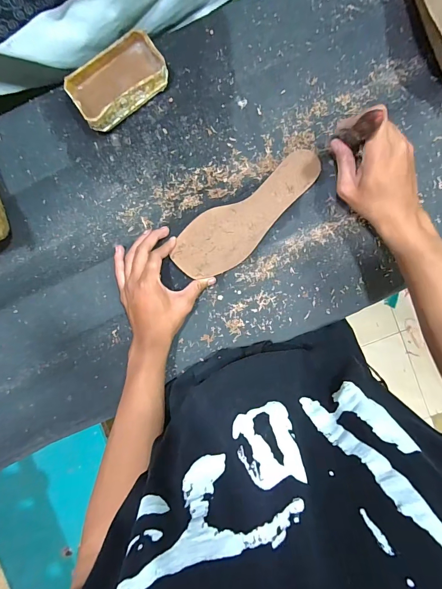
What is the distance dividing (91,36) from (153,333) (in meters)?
0.52

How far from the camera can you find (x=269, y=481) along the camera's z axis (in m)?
0.21

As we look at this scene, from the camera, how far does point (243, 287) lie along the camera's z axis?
0.47 m

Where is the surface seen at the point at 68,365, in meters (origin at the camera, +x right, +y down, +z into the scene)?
(-0.231, 0.108, 0.483)

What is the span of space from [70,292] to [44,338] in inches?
3.23

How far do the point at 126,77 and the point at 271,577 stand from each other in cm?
54.4

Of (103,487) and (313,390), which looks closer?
(313,390)

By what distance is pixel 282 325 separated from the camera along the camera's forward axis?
0.47 m

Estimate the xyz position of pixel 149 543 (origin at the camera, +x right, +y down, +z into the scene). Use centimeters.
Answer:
(-4.9, 16.9, 21.6)

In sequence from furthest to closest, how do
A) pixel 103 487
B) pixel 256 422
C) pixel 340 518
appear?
pixel 103 487
pixel 256 422
pixel 340 518

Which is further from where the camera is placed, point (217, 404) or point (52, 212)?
point (52, 212)

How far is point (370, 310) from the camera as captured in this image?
0.69 meters

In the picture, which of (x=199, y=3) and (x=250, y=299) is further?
(x=199, y=3)

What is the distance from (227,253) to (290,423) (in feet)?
0.84

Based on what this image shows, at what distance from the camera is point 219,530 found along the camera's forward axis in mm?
207

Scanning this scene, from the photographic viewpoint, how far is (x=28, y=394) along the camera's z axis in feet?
1.59

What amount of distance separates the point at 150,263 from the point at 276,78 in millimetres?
318

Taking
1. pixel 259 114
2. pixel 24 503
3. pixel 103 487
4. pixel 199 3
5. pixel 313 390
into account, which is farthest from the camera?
pixel 24 503

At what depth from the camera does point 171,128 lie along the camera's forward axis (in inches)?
17.90

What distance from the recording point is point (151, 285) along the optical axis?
0.41 m

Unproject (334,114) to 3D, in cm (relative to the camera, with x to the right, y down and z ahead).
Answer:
(16.9, -26.8, 47.5)

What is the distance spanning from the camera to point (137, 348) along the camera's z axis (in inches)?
16.86

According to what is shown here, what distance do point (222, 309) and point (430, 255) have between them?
267mm
